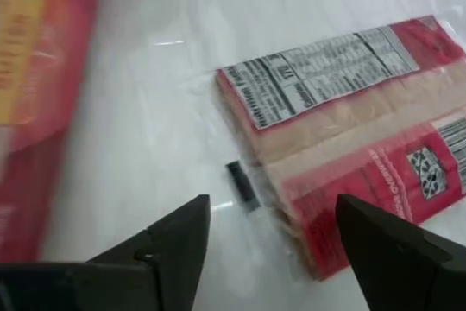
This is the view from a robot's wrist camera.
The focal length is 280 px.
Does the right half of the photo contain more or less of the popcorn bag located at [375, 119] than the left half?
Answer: more
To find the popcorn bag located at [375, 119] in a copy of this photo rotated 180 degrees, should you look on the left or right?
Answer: left
